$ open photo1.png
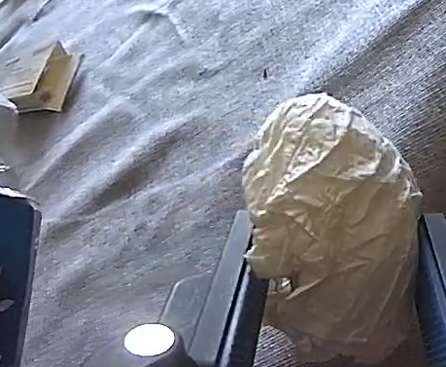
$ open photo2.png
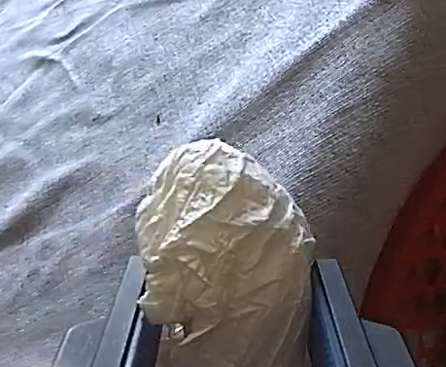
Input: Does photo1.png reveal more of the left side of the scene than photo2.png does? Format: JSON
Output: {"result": "yes"}
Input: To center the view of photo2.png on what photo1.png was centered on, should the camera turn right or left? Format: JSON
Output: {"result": "left"}
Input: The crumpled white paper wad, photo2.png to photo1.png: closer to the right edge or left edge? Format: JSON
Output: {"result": "right edge"}
